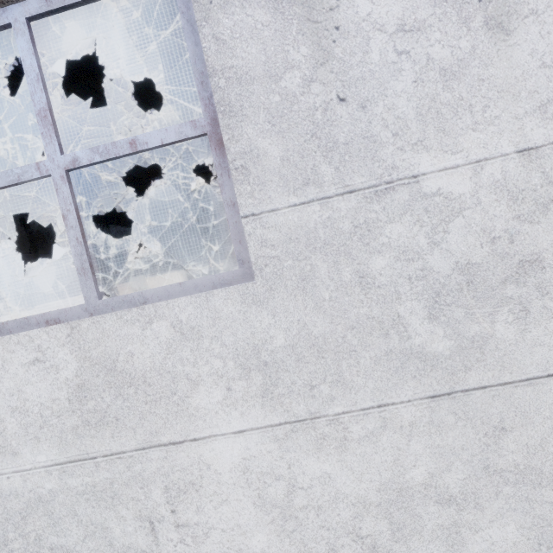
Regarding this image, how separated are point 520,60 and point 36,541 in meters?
4.46

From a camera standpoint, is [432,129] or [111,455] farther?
[111,455]

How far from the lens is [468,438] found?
5.75ft

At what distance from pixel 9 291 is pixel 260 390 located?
8318 mm

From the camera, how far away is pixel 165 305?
1814mm

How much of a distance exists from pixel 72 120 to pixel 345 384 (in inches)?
251

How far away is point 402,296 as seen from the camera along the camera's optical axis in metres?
1.72

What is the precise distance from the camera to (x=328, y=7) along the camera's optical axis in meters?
1.63

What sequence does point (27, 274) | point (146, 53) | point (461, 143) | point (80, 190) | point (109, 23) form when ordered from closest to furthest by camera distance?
1. point (461, 143)
2. point (109, 23)
3. point (146, 53)
4. point (27, 274)
5. point (80, 190)

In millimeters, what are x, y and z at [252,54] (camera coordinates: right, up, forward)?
(-144, 1350, 1678)

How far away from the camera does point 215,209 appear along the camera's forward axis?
572 inches

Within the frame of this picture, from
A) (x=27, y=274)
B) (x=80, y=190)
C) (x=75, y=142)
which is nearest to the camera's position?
(x=75, y=142)

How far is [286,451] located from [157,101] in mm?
5892

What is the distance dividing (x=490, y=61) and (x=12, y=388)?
12.1ft

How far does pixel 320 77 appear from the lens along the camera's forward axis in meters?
1.66

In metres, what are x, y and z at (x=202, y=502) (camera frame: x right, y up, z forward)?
(-0.51, -1.55, 1.89)

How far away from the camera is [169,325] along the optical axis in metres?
1.82

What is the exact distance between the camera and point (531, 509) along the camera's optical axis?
5.78 ft

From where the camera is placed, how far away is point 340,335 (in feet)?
5.77

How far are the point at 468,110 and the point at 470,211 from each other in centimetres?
59

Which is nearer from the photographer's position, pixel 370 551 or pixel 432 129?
pixel 432 129

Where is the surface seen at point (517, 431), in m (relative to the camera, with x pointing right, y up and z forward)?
(1.51, -0.97, 1.73)
